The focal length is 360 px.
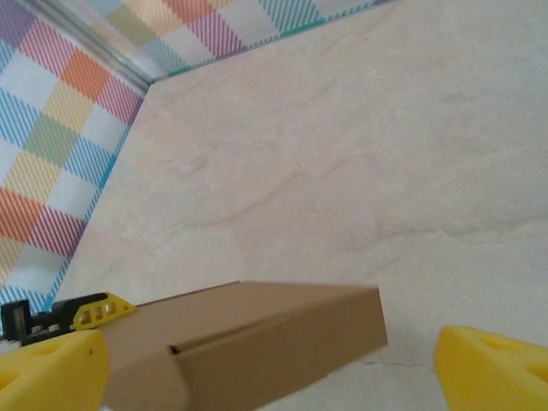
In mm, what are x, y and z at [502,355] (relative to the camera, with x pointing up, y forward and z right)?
(-30, 74, 46)

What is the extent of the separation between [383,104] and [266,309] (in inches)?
12.71

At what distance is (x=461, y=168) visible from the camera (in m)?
0.36

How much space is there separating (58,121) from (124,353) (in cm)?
74.9

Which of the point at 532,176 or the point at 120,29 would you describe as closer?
the point at 532,176

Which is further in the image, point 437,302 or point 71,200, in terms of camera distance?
point 71,200

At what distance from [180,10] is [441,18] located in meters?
0.46

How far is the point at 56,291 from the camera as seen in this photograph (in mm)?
774

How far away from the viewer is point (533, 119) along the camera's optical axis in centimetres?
33.7

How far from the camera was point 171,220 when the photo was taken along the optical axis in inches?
23.39

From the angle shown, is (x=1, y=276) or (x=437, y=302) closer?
(x=437, y=302)

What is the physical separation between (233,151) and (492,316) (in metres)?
0.41

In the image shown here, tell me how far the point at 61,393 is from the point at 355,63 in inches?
20.14

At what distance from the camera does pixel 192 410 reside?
0.17 m

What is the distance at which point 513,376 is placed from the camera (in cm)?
6.7

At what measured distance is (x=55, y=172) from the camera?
2.531 feet

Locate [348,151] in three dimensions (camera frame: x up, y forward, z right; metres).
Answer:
(0.066, 0.445, 0.090)

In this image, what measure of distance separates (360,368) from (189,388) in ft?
0.69

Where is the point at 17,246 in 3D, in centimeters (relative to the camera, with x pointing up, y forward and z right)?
(-8.3, 71.6, -52.1)

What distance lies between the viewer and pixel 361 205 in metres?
0.40

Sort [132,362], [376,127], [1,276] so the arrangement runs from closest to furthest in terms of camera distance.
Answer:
[132,362], [376,127], [1,276]

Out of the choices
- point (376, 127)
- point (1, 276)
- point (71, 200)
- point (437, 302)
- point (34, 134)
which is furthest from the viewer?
point (71, 200)

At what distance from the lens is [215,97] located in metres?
0.68
